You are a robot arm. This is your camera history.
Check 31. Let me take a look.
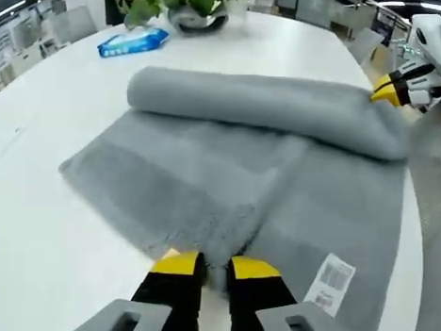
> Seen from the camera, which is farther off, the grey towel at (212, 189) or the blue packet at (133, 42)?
the blue packet
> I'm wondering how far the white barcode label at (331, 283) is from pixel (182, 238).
around 11.0cm
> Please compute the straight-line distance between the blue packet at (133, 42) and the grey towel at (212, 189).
around 42.9cm
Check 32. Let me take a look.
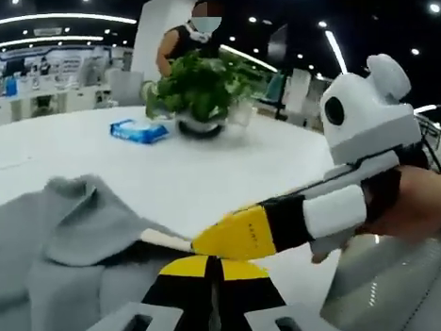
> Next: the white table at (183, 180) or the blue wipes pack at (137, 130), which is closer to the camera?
the white table
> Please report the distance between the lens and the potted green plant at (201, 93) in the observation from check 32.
around 55.9cm
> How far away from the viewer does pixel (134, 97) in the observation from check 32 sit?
around 228.6cm
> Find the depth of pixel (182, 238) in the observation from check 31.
around 12.3cm
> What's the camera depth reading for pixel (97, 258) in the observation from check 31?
around 11.1cm
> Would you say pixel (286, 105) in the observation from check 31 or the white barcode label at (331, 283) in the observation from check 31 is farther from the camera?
pixel (286, 105) in the observation from check 31
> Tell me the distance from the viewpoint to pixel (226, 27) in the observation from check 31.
around 56.4cm
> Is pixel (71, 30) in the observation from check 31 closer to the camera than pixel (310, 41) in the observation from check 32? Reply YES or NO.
YES
